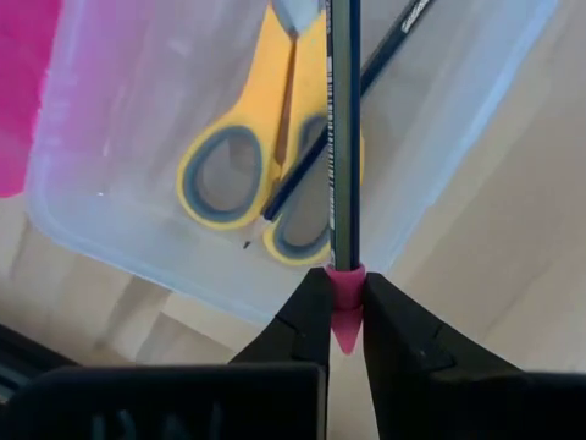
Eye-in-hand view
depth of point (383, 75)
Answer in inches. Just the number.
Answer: 6.2
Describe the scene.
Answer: A black gripper holds a dark pencil with a pink eraser cap above a clear plastic container. Inside the container are yellow and grey scissors and another dark pencil. Part of a bright pink object shows at the upper left.
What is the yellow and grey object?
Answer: A pair of scissors
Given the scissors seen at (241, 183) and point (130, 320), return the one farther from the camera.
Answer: point (130, 320)
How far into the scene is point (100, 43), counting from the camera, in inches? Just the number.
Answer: 6.3
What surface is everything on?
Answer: Things are on a light, wood-look surface.
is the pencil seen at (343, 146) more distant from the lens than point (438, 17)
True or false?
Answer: False
